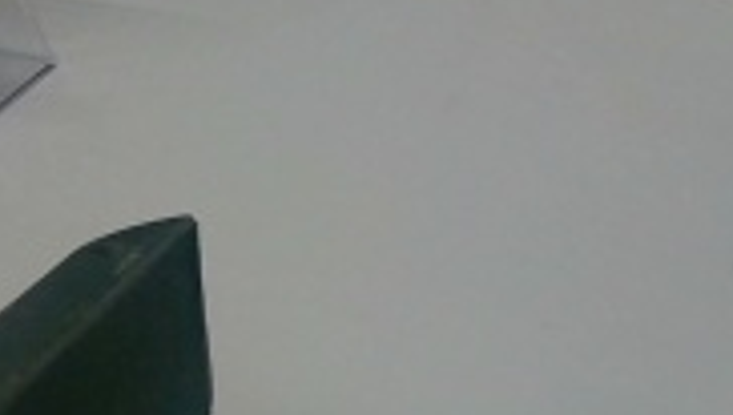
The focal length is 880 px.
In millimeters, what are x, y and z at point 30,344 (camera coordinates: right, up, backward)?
(-25, -11, -71)

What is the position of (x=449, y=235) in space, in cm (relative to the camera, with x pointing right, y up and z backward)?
(2.7, -0.9, -27.7)

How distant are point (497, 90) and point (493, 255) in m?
0.088

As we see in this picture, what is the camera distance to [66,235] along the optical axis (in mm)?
313

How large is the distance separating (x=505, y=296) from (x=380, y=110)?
0.356 feet

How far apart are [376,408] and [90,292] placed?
16.3 cm

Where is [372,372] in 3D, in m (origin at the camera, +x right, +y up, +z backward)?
(0.002, -0.045, -0.243)

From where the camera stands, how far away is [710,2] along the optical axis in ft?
1.144

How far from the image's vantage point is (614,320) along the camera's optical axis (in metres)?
0.238

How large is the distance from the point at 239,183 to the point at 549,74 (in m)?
0.123

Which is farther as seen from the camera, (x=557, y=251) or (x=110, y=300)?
(x=557, y=251)

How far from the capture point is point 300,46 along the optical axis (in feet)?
1.249

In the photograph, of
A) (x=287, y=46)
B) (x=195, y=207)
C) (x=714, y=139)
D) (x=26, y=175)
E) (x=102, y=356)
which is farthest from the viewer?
(x=287, y=46)

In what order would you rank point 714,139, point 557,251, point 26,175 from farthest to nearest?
1. point 26,175
2. point 714,139
3. point 557,251

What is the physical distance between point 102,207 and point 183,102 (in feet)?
0.205

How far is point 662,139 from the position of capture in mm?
292

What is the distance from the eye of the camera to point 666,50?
32.9cm

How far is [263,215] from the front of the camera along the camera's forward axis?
0.302 metres

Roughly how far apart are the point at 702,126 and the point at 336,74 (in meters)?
0.147

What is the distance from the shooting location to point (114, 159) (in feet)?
1.120

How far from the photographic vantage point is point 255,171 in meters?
0.320

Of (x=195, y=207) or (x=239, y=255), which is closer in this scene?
(x=239, y=255)

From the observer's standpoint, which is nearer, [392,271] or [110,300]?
[110,300]
